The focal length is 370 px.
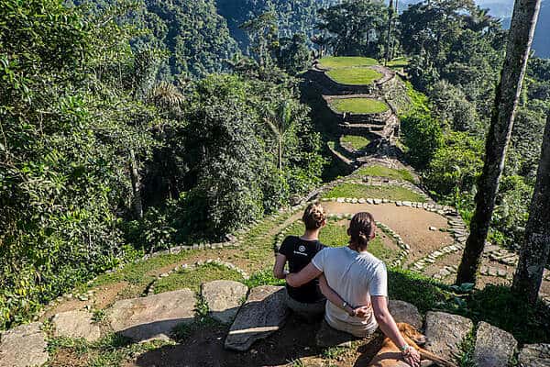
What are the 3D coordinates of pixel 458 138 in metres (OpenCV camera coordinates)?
(9.59, -2.37, 19.39)

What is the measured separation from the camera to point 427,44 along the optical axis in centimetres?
3925

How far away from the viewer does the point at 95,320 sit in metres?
4.32

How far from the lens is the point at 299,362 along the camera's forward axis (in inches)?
123

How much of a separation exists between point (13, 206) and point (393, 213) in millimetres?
9255

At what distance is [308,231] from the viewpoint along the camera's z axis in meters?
3.38

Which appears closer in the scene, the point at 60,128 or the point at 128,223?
the point at 60,128

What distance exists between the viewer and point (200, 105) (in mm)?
11398

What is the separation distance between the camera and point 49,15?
132 inches

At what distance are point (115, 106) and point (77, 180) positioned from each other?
10.9ft

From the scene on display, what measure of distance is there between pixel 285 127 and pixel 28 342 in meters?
12.1

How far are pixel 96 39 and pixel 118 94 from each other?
17.2 ft

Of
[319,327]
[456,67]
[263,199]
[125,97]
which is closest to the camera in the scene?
[319,327]

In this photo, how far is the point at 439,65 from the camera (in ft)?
119

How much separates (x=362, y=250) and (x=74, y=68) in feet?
12.6

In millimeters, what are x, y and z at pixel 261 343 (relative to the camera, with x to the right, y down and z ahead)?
(-126, 1519, 3527)

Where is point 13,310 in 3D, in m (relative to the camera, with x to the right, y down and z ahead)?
(-3.05, 1.48, 4.33)

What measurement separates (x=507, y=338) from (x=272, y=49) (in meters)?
44.4

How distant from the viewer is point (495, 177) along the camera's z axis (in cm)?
466

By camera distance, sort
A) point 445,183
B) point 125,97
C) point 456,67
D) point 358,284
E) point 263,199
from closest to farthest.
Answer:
point 358,284, point 125,97, point 263,199, point 445,183, point 456,67

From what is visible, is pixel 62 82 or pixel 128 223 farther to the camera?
pixel 128 223

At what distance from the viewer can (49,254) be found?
13.0ft

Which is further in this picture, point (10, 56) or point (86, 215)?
point (86, 215)
